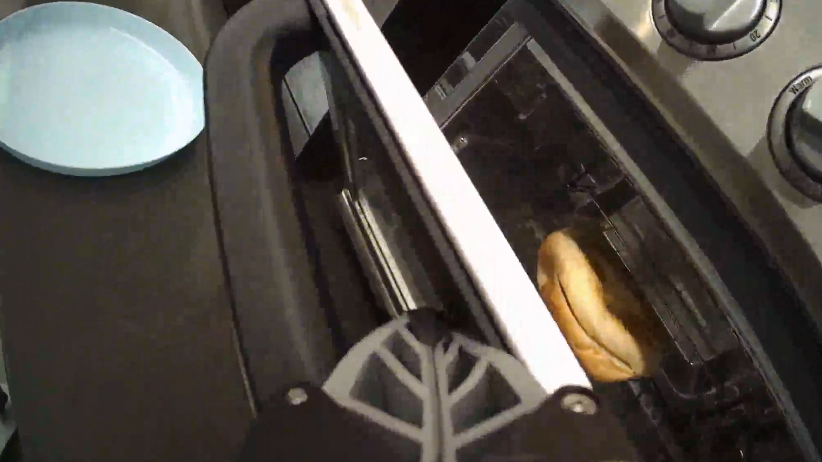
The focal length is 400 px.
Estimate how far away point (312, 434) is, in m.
0.064
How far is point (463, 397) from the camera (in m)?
0.079
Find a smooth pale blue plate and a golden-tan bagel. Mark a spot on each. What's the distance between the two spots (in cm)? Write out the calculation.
Smooth pale blue plate: pixel (83, 88), depth ≈ 26.3 cm
Golden-tan bagel: pixel (593, 313), depth ≈ 22.2 cm
Gap in the image plane ≈ 38.6 cm
Depth gap = 26.3 - 22.2 = 4.1 cm
Total distance = √(gap in the image plane² + depth gap²) = √(38.6² + 4.1²) = 38.8 cm
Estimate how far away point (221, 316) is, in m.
0.245
